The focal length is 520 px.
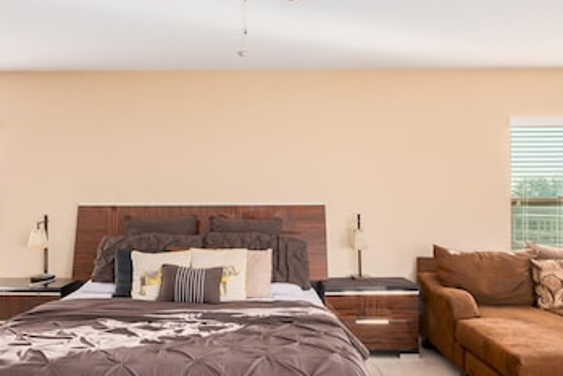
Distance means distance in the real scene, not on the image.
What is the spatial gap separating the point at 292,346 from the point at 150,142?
2.79 m

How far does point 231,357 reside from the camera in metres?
2.40

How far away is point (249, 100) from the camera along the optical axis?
4.79 m

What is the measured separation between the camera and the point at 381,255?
4854 millimetres

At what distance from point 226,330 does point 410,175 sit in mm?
2702

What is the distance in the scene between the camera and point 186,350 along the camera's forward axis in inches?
95.9

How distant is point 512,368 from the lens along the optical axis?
10.1 feet

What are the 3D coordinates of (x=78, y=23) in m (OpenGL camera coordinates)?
(-1.35, 1.09, -3.41)

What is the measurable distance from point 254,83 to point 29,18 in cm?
203

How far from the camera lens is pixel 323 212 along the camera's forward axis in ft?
15.6

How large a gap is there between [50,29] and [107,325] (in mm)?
2065

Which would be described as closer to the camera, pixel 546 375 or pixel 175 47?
pixel 546 375

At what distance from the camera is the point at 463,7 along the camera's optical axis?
330 centimetres

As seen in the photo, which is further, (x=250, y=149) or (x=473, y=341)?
(x=250, y=149)

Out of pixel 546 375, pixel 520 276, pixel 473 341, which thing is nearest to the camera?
pixel 546 375

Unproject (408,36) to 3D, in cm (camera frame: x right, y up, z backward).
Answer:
(90, 109, -385)

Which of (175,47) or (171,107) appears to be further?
(171,107)

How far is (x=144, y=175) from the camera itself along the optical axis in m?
4.73

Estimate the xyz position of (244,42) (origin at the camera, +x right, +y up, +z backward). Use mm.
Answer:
(-283, 1078, -3896)

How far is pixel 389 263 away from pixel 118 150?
8.81 ft

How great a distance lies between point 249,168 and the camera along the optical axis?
4.79 m

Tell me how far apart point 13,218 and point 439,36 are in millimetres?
3908

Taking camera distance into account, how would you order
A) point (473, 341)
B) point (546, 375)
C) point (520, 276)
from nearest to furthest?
point (546, 375) → point (473, 341) → point (520, 276)
